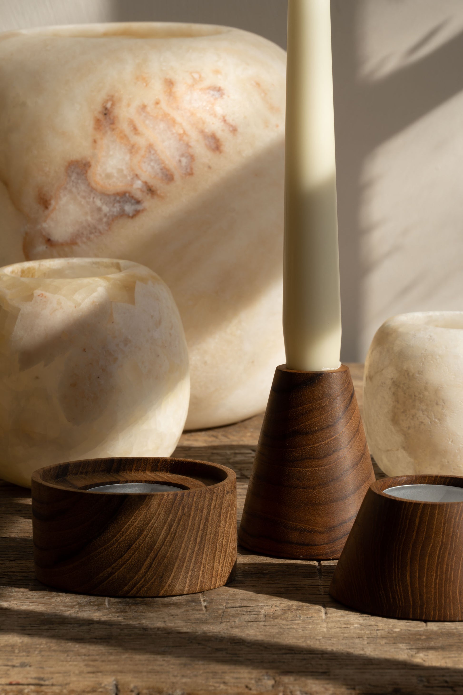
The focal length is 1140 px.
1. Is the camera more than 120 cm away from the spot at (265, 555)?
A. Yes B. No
B.
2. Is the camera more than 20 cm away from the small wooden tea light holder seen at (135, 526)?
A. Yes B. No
A.
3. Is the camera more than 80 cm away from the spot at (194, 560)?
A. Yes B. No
B.
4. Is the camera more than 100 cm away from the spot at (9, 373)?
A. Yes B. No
B.
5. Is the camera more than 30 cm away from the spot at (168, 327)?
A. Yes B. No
A.
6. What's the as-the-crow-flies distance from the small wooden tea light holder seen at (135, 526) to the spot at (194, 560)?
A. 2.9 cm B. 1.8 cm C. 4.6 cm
A.
